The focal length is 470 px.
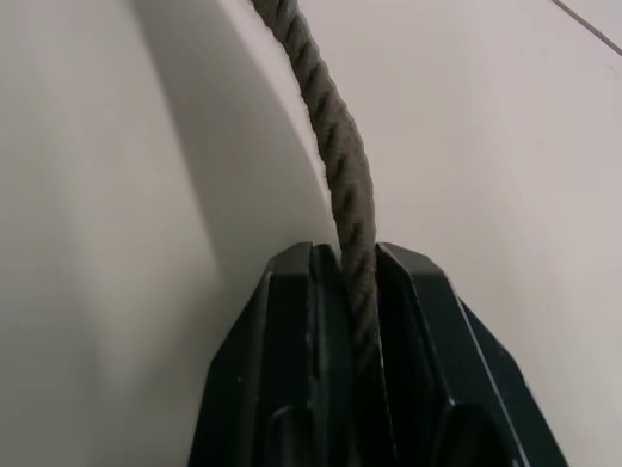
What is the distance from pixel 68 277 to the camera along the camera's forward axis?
0.088m

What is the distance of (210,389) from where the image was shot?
62mm

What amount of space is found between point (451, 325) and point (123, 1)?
111 millimetres

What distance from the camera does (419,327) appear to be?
0.210 feet

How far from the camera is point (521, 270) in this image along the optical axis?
0.115 metres

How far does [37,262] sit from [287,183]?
52 millimetres

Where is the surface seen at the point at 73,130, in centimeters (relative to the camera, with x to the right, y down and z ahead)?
(-5.1, -2.2, 10.1)

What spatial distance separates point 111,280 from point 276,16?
0.195 feet

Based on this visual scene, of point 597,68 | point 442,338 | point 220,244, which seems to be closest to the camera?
point 442,338

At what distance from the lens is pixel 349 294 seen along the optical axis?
77 millimetres

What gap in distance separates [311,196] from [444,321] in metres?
0.051

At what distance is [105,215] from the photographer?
0.095 metres

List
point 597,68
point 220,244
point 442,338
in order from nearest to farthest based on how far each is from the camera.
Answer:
1. point 442,338
2. point 220,244
3. point 597,68

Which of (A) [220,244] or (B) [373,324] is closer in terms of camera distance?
(B) [373,324]

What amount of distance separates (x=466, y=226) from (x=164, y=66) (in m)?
0.083

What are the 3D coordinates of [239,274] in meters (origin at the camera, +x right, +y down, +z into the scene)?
(-0.015, 0.008, 0.096)

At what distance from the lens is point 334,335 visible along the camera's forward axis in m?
0.067

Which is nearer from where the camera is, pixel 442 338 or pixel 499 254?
pixel 442 338

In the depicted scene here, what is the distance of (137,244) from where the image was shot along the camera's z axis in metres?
0.094

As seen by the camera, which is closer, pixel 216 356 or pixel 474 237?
pixel 216 356

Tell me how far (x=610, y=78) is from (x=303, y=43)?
133 millimetres

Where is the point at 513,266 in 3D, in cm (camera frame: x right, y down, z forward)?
(5.1, 0.8, 11.5)

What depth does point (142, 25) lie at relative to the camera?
0.117 m
